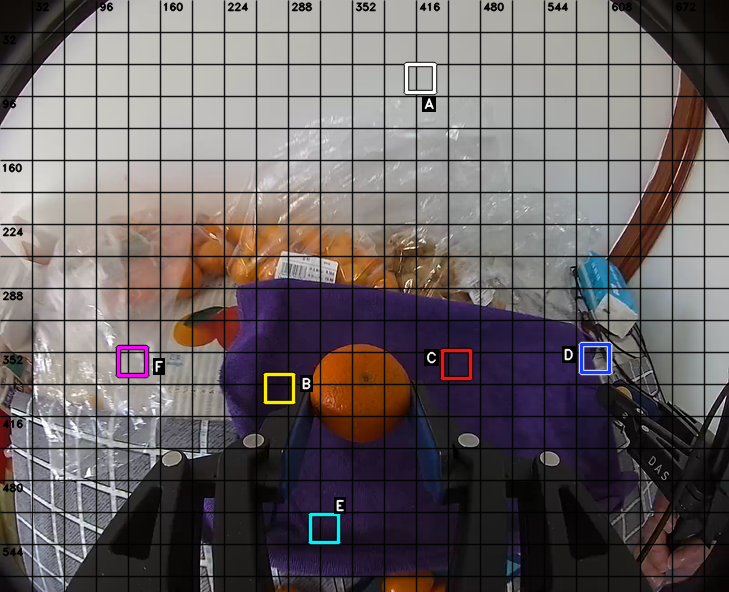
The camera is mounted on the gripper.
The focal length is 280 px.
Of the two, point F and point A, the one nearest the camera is point F.
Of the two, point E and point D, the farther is point D.
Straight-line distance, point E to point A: 39 cm.
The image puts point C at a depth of 24 cm.
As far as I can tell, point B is 19 cm from the camera.
